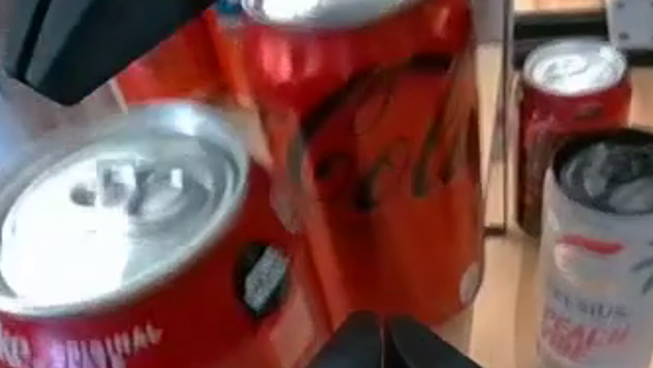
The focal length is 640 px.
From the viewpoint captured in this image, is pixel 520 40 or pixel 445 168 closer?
pixel 445 168

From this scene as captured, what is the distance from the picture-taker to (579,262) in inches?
10.33

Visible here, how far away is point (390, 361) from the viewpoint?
0.292ft

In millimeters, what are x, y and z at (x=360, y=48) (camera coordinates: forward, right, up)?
(152, 8, 32)

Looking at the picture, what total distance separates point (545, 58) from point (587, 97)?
0.136 feet

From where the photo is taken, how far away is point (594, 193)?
9.91 inches

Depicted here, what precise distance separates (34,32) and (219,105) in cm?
22.9

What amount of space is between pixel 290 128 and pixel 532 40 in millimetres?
498

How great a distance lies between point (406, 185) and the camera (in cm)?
17.4

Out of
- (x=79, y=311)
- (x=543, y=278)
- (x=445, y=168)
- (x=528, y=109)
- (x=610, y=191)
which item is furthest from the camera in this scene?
(x=528, y=109)

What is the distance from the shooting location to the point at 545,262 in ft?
0.94

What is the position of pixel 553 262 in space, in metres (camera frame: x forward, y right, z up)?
(0.277, 0.099, -0.035)

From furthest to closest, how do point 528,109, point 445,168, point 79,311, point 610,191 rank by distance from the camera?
point 528,109 → point 610,191 → point 445,168 → point 79,311

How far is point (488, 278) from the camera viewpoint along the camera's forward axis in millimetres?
420

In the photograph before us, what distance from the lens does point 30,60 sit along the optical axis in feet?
0.40

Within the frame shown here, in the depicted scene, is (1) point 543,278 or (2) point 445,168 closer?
(2) point 445,168

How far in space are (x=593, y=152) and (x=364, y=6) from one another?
6.21 inches

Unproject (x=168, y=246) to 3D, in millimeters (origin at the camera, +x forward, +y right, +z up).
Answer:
(116, -29, -12)

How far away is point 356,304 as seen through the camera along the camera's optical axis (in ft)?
0.67

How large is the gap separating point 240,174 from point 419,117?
0.06 m

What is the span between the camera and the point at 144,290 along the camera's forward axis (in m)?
0.11

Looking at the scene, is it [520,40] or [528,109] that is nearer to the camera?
[528,109]

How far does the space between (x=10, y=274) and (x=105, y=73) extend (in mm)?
43
